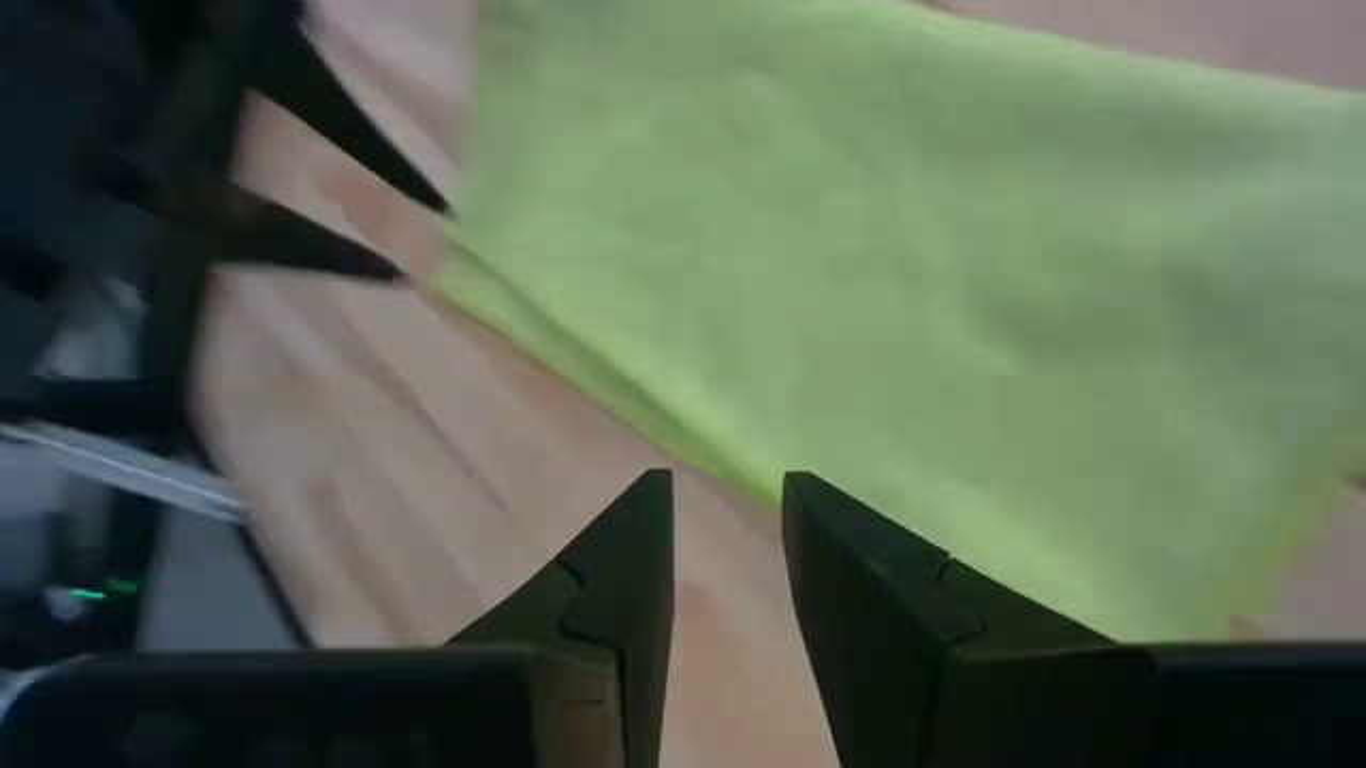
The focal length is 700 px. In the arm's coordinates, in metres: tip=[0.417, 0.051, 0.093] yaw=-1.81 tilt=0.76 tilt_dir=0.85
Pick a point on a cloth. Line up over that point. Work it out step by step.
Cloth: at (918, 278)
Going straight down, the gripper lands at: (958, 440)
Offset right in the image ≈ -0.011 m
Offset up in the image ≈ 0.044 m
Image right, in the arm's axes = (cos(yaw), sin(yaw)) = (cos(-1.81), sin(-1.81)) = (-0.237, -0.972)
Image up, in the arm's axes = (-sin(yaw), cos(yaw)) = (0.972, -0.237)
Move = offset right · image right + offset up · image up = -0.011 · (-0.237, -0.972) + 0.044 · (0.972, -0.237) = (0.045, 0.000) m
Target = tip + move = (0.417, 0.051) + (0.045, 0.000) = (0.462, 0.051) m
Length of the move = √(0.045² + 0.000²) = 0.045 m
Already lined up (within 0.02 m)? 0.045 ≥ 0.02, so no
